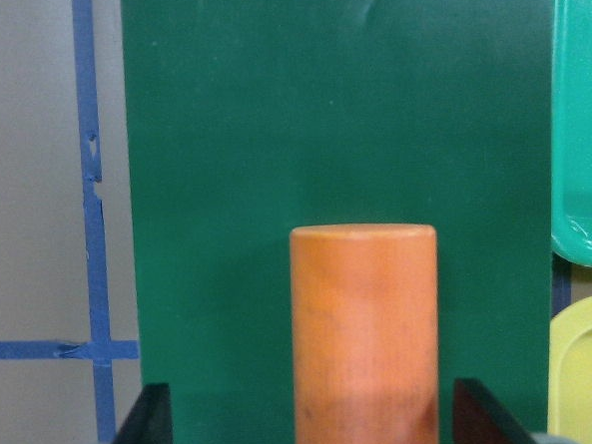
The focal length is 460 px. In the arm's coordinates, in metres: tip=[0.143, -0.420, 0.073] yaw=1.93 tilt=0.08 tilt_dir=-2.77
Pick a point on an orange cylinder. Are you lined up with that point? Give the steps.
Orange cylinder: at (364, 278)
Spot straight below the gripper: (308, 391)
Offset right in the picture: about 0.016 m
Offset up in the picture: about 0.042 m
Picture right, in the arm's axes = (cos(yaw), sin(yaw)) = (cos(1.93), sin(1.93)) = (-0.352, 0.936)
Picture up, in the arm's axes = (-sin(yaw), cos(yaw)) = (-0.936, -0.352)
Move = offset right * picture right + offset up * picture up = 0.016 * (-0.352, 0.936) + 0.042 * (-0.936, -0.352) = (-0.045, 0.000) m
Target = tip + move = (0.143, -0.420) + (-0.045, 0.000) = (0.098, -0.420) m
Distance to move = sqrt((-0.045)^2 + 0.000^2) = 0.045 m
Lined up (within 0.02 m)? 0.045 >= 0.02, so no
